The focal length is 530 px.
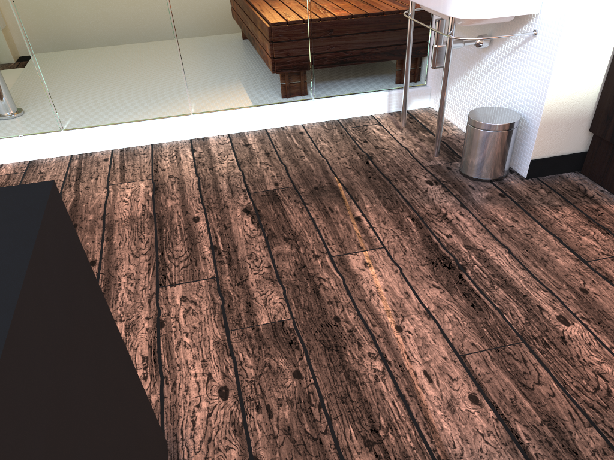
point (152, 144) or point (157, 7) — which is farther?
point (152, 144)

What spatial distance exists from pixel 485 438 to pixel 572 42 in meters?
1.57

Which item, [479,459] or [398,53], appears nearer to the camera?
[479,459]

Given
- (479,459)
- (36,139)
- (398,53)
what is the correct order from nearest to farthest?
1. (479,459)
2. (36,139)
3. (398,53)

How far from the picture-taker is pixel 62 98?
2.71 m

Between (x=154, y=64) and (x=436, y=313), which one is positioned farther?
(x=154, y=64)

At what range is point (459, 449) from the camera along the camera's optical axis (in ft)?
4.32

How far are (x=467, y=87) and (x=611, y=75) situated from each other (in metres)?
0.76

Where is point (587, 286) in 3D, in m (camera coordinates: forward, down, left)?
(1.78, 0.12, -0.94)

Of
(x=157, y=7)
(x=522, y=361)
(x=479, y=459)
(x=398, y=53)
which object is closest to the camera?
(x=479, y=459)

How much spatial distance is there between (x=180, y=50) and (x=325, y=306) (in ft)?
5.57

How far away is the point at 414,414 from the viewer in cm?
140

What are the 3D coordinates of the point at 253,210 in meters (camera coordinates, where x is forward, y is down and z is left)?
(2.29, -0.18, 0.23)

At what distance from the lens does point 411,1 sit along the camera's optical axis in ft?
8.20

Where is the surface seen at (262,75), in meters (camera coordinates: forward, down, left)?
(2.89, -0.96, 0.24)

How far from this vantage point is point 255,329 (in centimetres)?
169

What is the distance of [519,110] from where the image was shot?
7.75 feet

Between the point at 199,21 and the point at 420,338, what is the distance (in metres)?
1.97

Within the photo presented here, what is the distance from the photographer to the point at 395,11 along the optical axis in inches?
113

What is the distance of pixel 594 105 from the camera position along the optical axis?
2252mm

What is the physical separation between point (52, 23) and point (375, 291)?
6.56 ft

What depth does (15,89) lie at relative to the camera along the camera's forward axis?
8.64 ft

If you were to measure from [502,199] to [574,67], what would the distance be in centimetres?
58
